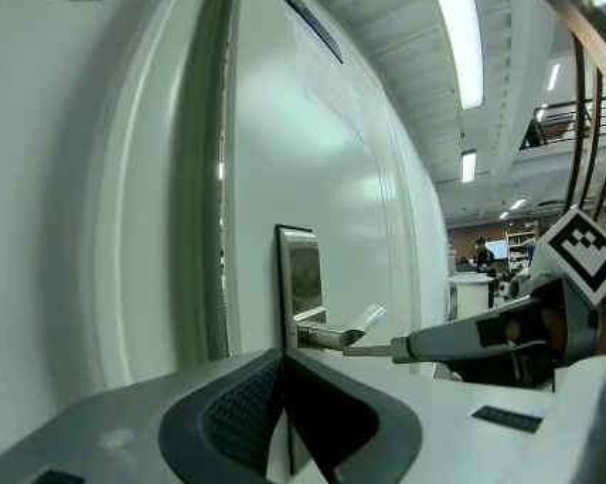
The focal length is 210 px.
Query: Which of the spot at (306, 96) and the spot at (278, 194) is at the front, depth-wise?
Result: spot at (278, 194)
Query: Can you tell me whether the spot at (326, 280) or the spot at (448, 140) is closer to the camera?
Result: spot at (326, 280)
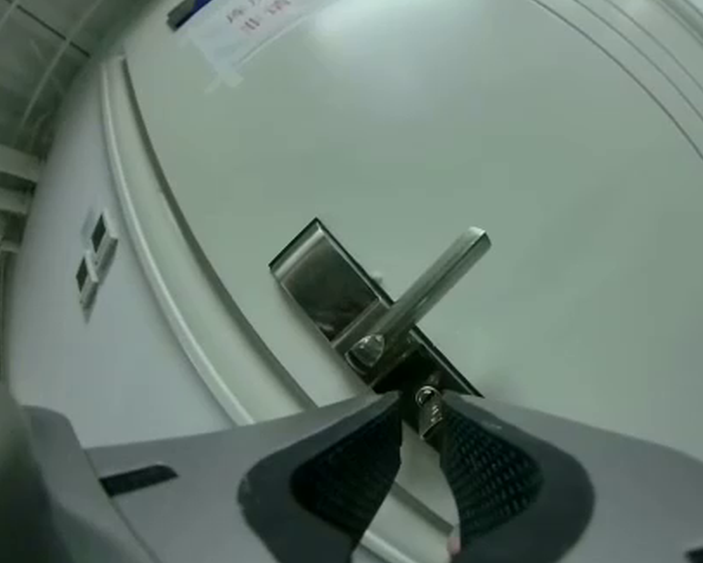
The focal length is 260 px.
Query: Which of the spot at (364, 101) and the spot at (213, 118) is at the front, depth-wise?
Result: spot at (364, 101)
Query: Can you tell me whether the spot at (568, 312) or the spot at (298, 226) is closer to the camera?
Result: spot at (568, 312)
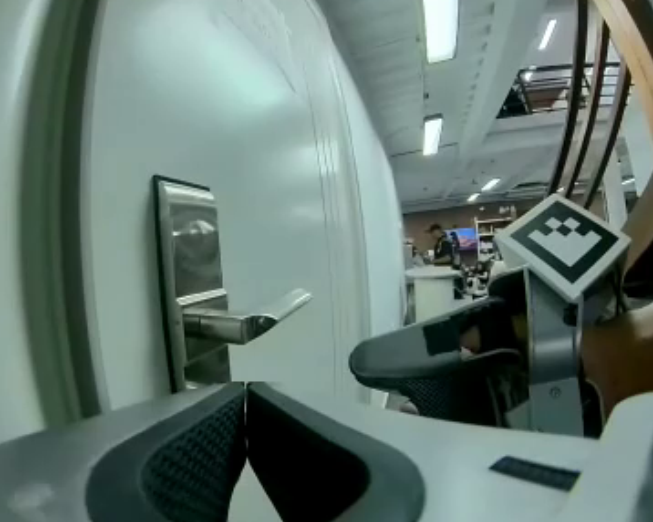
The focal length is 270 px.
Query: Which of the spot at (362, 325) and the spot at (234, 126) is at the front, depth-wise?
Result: spot at (234, 126)
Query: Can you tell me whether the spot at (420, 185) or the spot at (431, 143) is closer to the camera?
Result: spot at (431, 143)
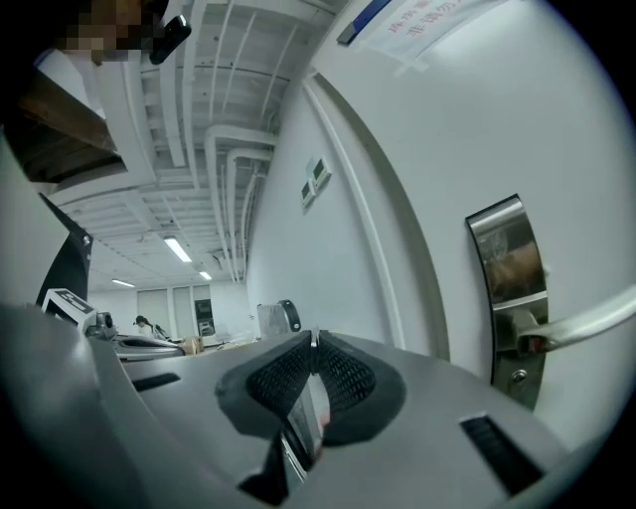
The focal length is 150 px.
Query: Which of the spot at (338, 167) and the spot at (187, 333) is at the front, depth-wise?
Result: spot at (338, 167)
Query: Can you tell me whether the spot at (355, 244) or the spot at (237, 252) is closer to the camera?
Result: spot at (355, 244)
